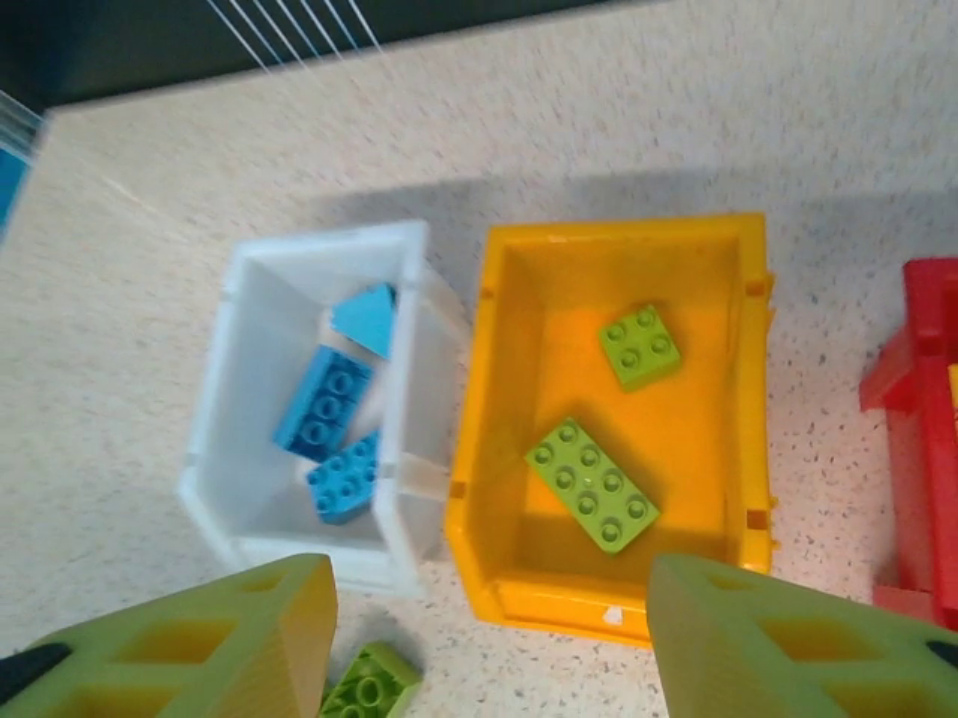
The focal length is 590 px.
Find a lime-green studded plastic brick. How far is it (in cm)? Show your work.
Pixel: (606, 504)
Edges: (546, 436), (635, 535)
Size in the image = √((635 − 546)² + (535 − 436)²) = 133 px
Physical size ≈ 6.2 cm
Depth = focal length × physical size / size in the image = 590 × 6.2 / 133 = 27.5 cm
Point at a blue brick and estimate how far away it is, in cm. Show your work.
Pixel: (310, 433)
Edges: (299, 454), (348, 356)
Size in the image = √((348 − 299)² + (454 − 356)²) = 110 px
Physical size ≈ 6.3 cm
Depth = focal length × physical size / size in the image = 590 × 6.3 / 110 = 33.8 cm
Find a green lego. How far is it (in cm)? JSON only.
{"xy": [377, 687], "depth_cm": 28.4}
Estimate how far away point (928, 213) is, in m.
0.29
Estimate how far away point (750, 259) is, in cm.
23.2
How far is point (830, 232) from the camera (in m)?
0.30
